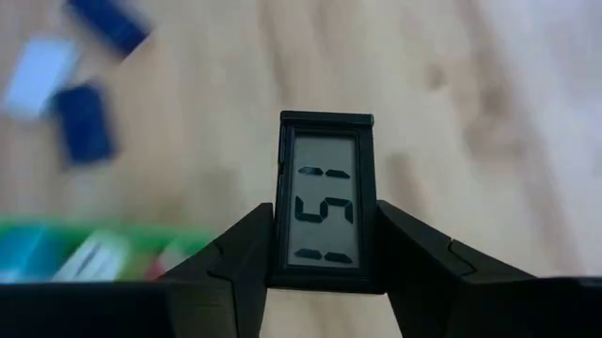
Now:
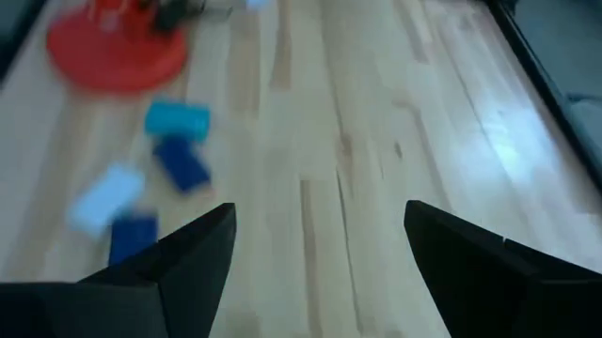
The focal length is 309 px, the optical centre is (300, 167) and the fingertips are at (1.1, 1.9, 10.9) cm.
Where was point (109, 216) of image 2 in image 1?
[45, 99]
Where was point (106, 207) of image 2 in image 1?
[39, 92]
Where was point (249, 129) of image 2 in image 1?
out of view
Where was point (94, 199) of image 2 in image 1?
[24, 86]
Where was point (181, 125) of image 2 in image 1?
out of view
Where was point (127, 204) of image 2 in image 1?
[62, 82]
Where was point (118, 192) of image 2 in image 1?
[45, 72]
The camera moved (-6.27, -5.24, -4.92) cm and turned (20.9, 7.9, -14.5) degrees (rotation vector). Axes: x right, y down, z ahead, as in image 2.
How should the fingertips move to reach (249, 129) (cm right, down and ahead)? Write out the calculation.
Match in image 1: out of view, so can't triangulate
Depth ≈ 35.7 cm
Right of the camera = (x − centre x) × depth / focal length = (249 − 300) × 35.7 / 309 = -5.9 cm
Down from the camera = (y − centre y) × depth / focal length = (129 − 167) × 35.7 / 309 = -4.4 cm
From the fingertips = (right, down, depth) − fingertips = (-5.9, -4.4, 35.7) − (1.1, 1.9, 10.9) = (-7.0, -6.3, 24.8) cm
Between the fingers? no
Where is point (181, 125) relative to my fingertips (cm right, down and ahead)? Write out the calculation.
Match in image 1: out of view, so can't triangulate
Depth ≈ 32.5 cm
Right of the camera = (x − centre x) × depth / focal length = (181 − 300) × 32.5 / 309 = -12.5 cm
Down from the camera = (y − centre y) × depth / focal length = (125 − 167) × 32.5 / 309 = -4.4 cm
From the fingertips = (right, down, depth) − fingertips = (-12.5, -4.4, 32.5) − (1.1, 1.9, 10.9) = (-13.6, -6.3, 21.6) cm
Between the fingers? no
